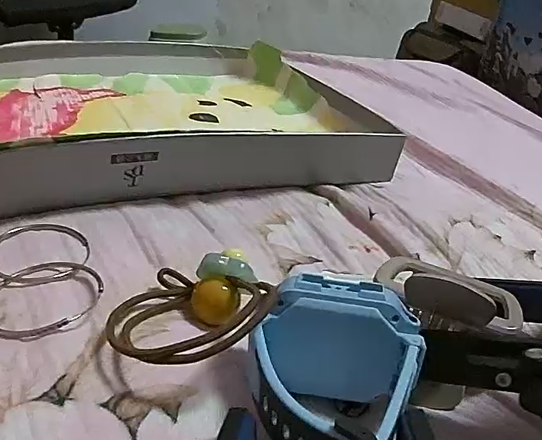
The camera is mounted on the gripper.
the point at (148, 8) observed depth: 1.944 metres
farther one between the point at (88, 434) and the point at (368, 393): The point at (368, 393)
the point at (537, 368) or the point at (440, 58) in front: The point at (537, 368)
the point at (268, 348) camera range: 0.136 metres
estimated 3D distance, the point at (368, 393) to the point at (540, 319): 0.095 metres
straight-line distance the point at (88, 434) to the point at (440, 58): 1.603 metres
